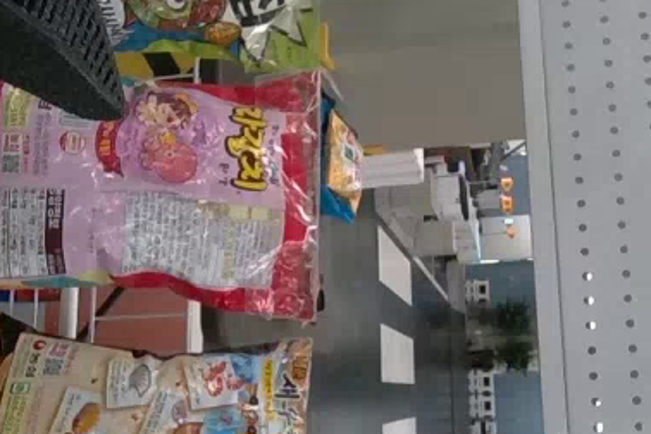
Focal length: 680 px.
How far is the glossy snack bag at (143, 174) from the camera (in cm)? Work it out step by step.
True size ≈ 13.4 cm
Edges: (137, 286), (148, 85)
Size in pixels = √((148 − 137)² + (286 − 85)²) = 201 px
Distance = focal length × true size ÷ size in pixels = 680 × 13.4 ÷ 201 = 45.3 cm
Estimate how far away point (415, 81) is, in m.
2.010
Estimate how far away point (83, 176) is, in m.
0.429
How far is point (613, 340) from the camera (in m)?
0.425
